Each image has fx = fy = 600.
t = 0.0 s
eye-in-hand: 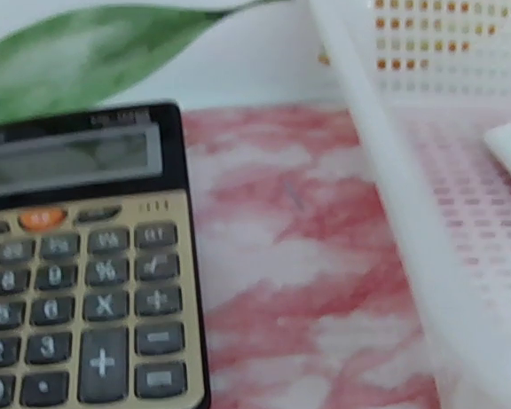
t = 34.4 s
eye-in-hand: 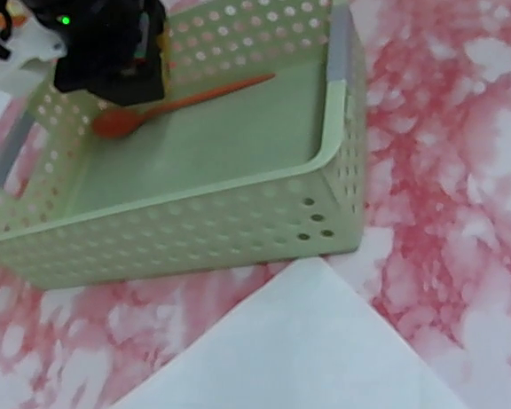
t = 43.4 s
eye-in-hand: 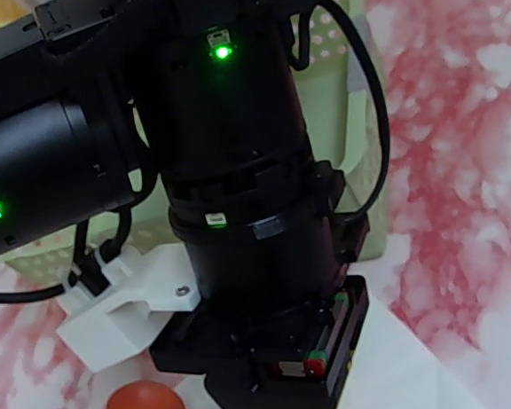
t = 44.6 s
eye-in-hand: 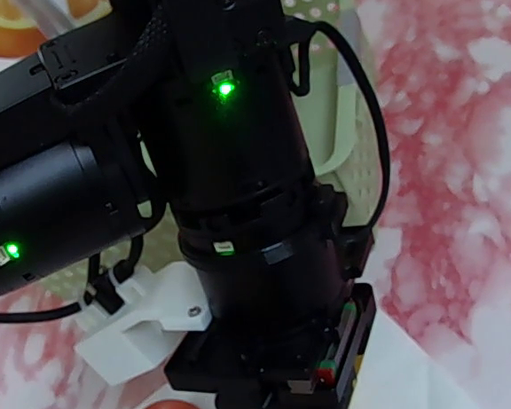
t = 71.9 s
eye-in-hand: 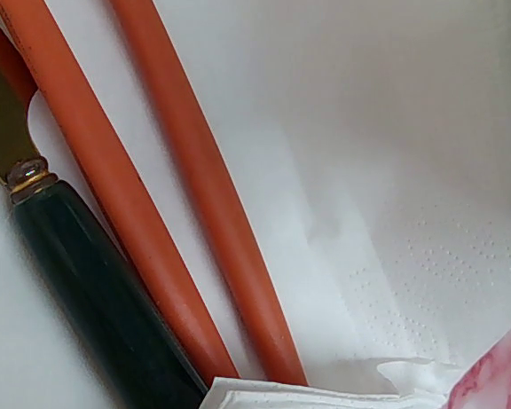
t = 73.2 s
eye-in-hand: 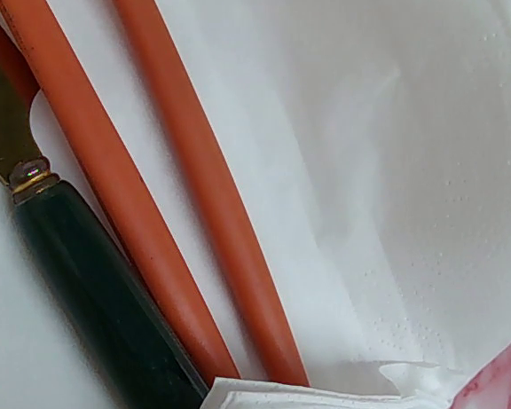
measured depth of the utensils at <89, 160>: 9.0 centimeters
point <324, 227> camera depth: 12.8 centimeters
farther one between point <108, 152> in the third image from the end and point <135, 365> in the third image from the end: point <135, 365> in the third image from the end
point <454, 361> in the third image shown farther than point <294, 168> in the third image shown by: 9.1 centimeters
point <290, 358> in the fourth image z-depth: 21.6 centimeters
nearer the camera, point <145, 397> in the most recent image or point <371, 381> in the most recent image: point <145, 397> in the most recent image
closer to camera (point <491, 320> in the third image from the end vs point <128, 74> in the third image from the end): point <128, 74> in the third image from the end
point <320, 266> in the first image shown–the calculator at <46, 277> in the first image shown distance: 12.5 centimeters
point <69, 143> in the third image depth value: 17.4 centimeters
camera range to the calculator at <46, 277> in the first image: 24.6 centimeters
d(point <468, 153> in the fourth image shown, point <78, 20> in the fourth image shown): 68.9 centimeters
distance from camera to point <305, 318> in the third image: 21.4 centimeters
